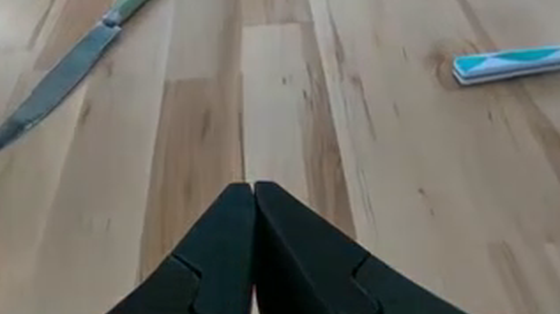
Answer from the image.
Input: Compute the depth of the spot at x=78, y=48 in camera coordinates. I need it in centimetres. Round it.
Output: 33 cm
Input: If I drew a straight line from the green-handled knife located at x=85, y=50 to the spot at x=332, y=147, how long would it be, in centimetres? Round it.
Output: 16 cm
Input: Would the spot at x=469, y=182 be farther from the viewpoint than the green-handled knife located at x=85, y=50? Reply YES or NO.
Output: NO
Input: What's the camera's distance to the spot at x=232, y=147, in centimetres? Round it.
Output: 27 cm
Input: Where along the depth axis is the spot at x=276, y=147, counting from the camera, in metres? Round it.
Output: 0.27 m
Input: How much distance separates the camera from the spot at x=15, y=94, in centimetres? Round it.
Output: 30 cm
